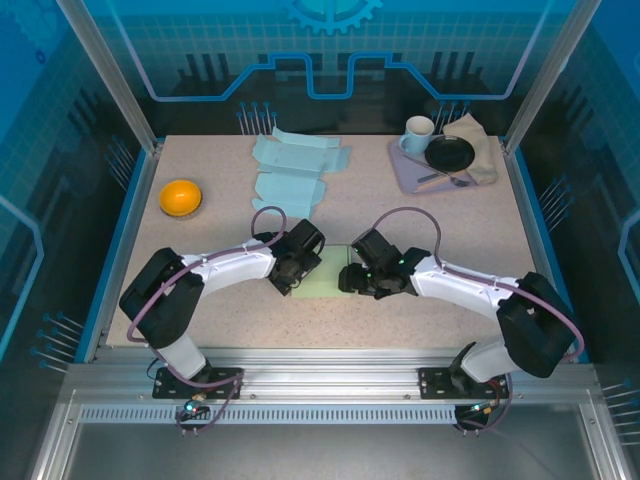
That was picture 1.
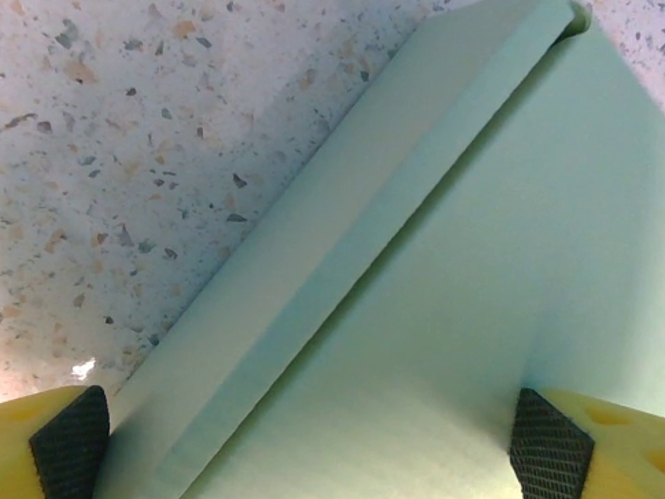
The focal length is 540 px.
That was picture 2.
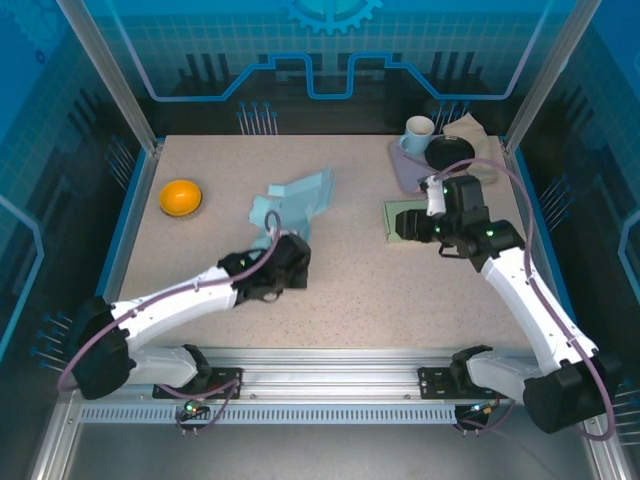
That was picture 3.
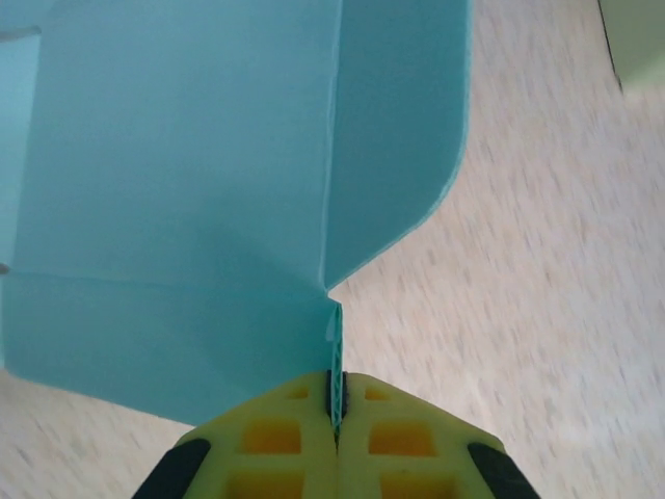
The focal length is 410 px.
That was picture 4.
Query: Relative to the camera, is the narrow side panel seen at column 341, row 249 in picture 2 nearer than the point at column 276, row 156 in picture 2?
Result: yep
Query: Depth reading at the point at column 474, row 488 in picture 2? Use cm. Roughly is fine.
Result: Measured from the camera, the point at column 474, row 488 in picture 2 is 10 centimetres away.
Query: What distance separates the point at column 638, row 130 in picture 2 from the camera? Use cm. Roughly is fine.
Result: The distance from the camera to the point at column 638, row 130 in picture 2 is 9 centimetres.
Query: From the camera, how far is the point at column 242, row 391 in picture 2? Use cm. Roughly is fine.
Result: Along the camera's viewing axis, the point at column 242, row 391 in picture 2 is 7 centimetres out.
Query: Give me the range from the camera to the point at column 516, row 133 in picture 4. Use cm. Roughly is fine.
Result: The point at column 516, row 133 in picture 4 sits 25 centimetres from the camera.
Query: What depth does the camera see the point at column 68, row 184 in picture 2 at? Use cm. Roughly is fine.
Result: The point at column 68, row 184 in picture 2 lies at roughly 9 centimetres from the camera.
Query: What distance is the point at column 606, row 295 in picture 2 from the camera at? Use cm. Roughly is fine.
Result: Along the camera's viewing axis, the point at column 606, row 295 in picture 2 is 9 centimetres out.
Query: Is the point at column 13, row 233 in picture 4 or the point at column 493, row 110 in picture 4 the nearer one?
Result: For the point at column 13, row 233 in picture 4 versus the point at column 493, row 110 in picture 4, closer to the camera is the point at column 13, row 233 in picture 4.
